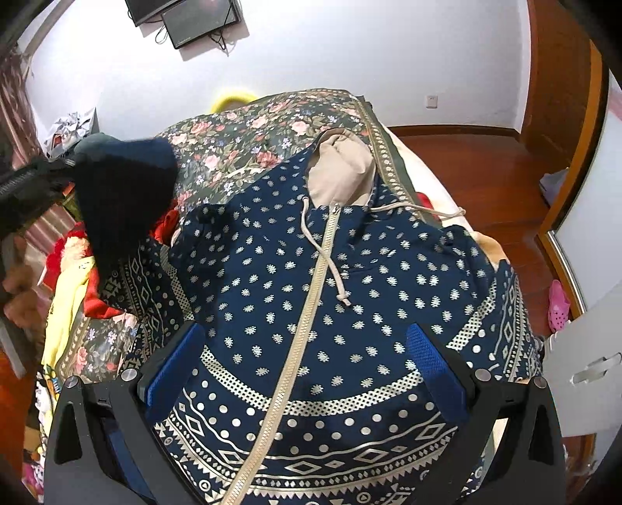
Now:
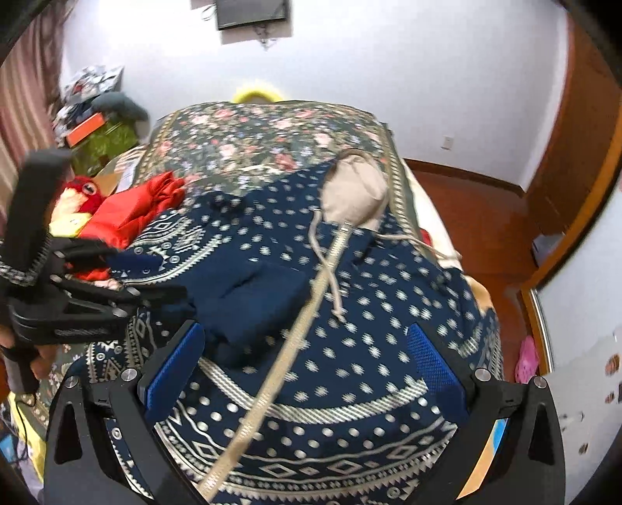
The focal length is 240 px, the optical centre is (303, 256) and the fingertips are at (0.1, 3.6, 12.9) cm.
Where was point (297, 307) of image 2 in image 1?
[300, 300]
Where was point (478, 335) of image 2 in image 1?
[494, 293]
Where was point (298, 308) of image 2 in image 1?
[301, 300]
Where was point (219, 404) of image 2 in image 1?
[237, 410]
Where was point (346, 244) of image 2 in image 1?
[337, 226]
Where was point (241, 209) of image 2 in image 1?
[229, 216]
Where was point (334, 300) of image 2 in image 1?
[336, 284]
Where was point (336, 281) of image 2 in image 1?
[335, 265]
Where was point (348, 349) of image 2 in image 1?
[359, 332]
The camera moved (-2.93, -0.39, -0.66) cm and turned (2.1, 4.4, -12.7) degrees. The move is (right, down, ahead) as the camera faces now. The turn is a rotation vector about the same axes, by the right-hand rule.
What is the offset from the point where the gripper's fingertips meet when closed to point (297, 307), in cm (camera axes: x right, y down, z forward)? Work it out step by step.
Same point in image 1: (300, 300)
Lens distortion: small
With the camera's turn undone = (300, 300) rotated by (-2.1, -4.4, 12.7) degrees = (271, 306)
Parallax in x = 271 - 297 = -26 px
Pixels from centre = 271 - 303 = -32 px
Depth = (focal length × move right - pixels from centre × move ahead) / parallax = (240 × (-2.93) - (-32) × (-0.66)) / (-26) = (-703.2 - 21.12) / (-26) = -724.32 / (-26) = 27.9 cm
Right of the camera = (x - centre x) × depth / focal length = (297 - 303) × 27.9 / 240 = -0.7 cm
Down from the camera = (y - centre y) × depth / focal length = (307 - 256) × 27.9 / 240 = 5.9 cm
From the fingertips = (right, down, depth) - fingertips = (-0.7, 5.9, 27.9) - (0.1, 3.6, 12.9) = (-0.8, 2.3, 15.0) cm
Is that point where the fingertips would close? no
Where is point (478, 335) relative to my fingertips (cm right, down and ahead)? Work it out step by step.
Same point in image 1: (494, 293)
Lens distortion: too large to triangulate
Estimated depth ≈ 21.5 cm
Right of the camera ≈ 20.6 cm
Down from the camera ≈ 9.3 cm
From the fingertips = (right, down, depth) - fingertips = (20.6, 9.3, 21.5) - (0.1, 3.6, 12.9) = (20.5, 5.7, 8.6) cm
Is that point where the fingertips would close? no
